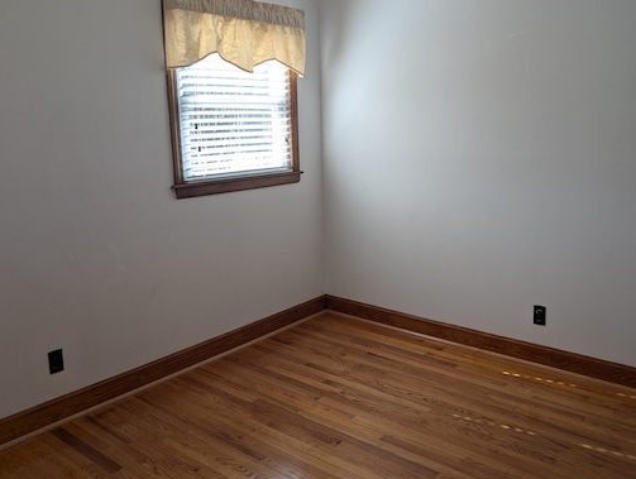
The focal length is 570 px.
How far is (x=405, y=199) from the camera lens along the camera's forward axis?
12.4ft

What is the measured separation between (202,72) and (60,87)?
0.84 m

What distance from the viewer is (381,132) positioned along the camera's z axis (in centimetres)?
382

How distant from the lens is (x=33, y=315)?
272cm

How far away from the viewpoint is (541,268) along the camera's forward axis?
10.7ft

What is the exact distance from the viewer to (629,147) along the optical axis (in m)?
2.84

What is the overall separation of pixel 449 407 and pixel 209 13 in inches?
97.5

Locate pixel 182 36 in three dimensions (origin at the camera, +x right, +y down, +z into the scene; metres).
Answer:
(-0.72, -1.09, 3.05)

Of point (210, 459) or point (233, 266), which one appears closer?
point (210, 459)

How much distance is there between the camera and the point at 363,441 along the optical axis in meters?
2.63

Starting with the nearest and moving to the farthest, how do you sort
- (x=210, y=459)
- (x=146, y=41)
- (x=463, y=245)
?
(x=210, y=459)
(x=146, y=41)
(x=463, y=245)

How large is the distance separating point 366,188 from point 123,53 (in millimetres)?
1804

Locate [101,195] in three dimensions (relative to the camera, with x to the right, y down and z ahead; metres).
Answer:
(-1.09, -0.22, 2.90)

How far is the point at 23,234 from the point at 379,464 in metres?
1.90

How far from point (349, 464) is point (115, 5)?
2454 mm

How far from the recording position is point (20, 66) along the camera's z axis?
2.55 m

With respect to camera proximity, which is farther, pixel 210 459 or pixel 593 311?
pixel 593 311

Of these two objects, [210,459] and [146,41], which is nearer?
[210,459]

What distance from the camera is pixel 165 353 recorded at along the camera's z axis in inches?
130

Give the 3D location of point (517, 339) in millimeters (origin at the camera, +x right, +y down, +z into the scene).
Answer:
(1217, 608, 3414)

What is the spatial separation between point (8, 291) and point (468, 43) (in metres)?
2.77

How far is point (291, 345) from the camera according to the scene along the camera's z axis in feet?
12.3

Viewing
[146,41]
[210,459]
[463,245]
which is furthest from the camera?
[463,245]
